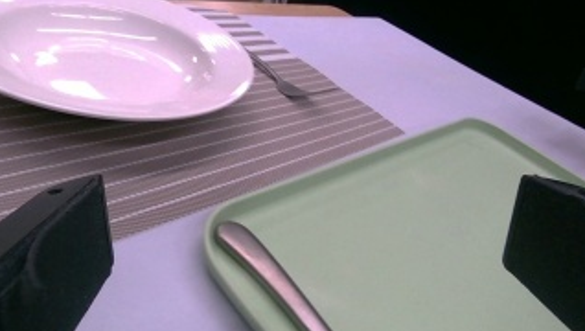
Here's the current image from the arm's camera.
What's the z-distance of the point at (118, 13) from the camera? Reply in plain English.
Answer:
It's 34.0 centimetres away.
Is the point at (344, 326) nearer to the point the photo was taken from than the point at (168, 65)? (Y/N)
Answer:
Y
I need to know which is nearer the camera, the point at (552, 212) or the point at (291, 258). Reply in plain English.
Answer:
The point at (552, 212), by the look of it.
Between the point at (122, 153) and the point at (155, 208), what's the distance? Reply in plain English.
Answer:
Around 4.9 centimetres, point to point.
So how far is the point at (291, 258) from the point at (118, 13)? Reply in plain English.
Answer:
Roughly 26.7 centimetres.
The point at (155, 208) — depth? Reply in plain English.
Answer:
21.4 centimetres.
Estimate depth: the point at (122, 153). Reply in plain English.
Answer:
Maybe 23.9 centimetres.
